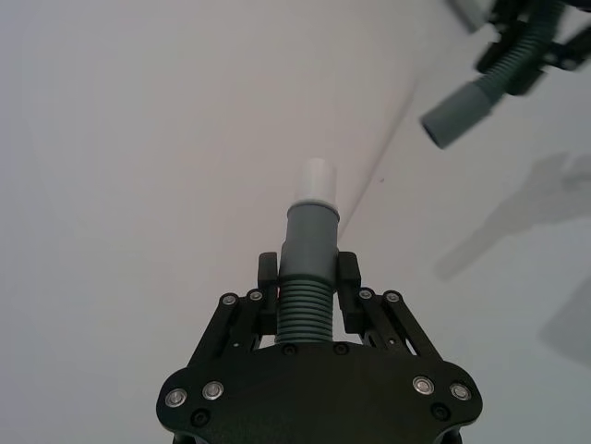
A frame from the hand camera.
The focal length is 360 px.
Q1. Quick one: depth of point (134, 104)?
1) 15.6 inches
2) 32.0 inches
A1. 1) 15.6 inches

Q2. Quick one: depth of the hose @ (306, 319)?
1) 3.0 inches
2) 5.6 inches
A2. 2) 5.6 inches

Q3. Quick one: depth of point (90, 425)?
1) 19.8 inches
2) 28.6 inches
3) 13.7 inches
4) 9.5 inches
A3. 3) 13.7 inches

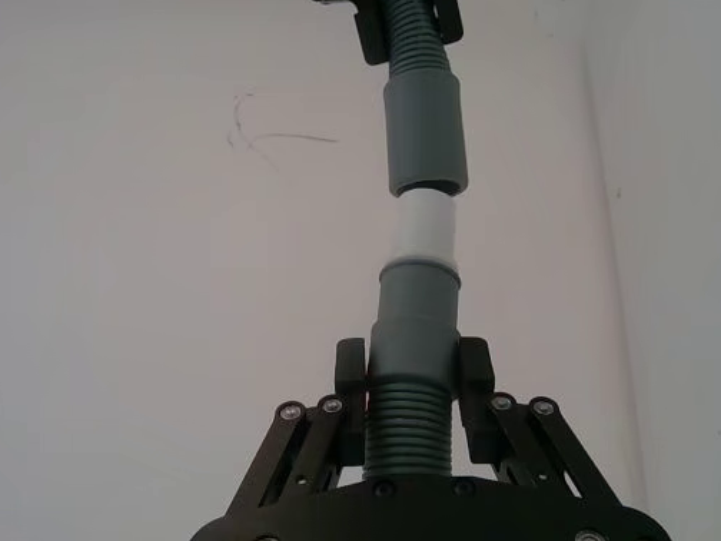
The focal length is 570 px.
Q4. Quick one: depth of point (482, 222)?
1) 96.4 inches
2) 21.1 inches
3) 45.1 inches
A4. 2) 21.1 inches

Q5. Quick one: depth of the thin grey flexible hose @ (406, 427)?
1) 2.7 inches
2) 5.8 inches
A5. 2) 5.8 inches

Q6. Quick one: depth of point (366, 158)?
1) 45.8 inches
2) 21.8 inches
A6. 2) 21.8 inches

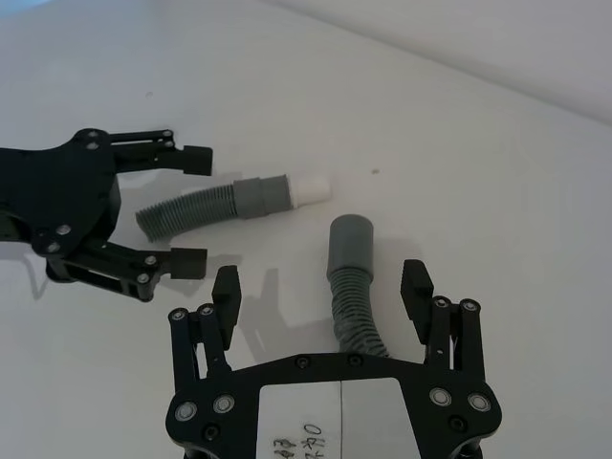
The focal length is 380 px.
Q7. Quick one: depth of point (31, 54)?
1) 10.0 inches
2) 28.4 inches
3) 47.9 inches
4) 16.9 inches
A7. 4) 16.9 inches

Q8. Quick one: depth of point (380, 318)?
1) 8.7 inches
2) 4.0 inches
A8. 1) 8.7 inches

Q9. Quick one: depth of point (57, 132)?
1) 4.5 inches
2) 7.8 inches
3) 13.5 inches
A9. 3) 13.5 inches

